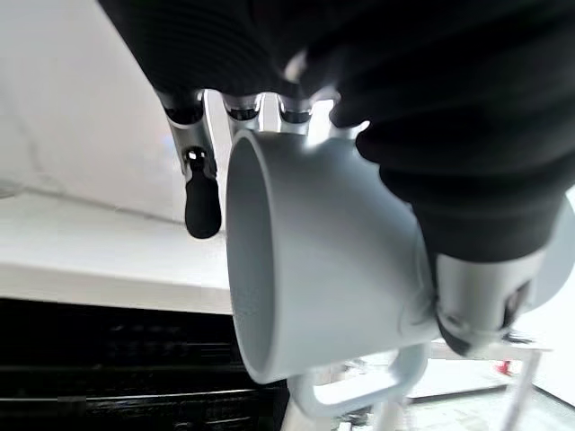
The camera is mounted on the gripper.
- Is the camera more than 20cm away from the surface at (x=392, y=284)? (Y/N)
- N
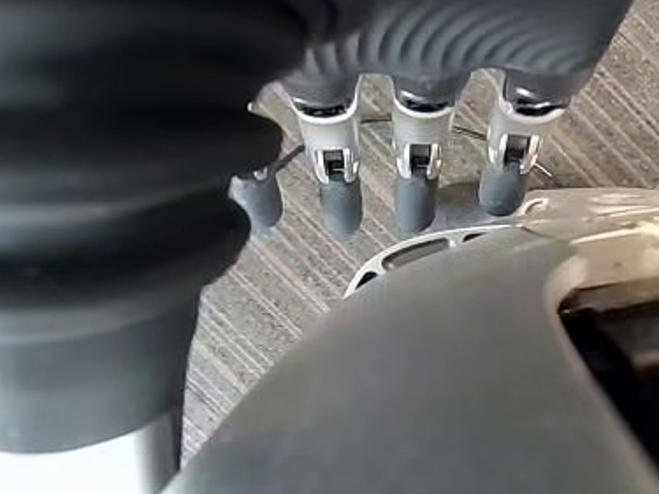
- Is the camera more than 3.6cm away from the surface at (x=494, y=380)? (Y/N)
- Y
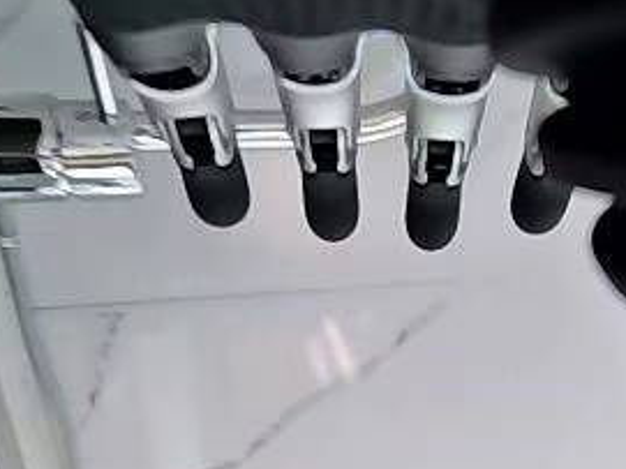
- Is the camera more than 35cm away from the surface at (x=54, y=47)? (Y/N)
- Y
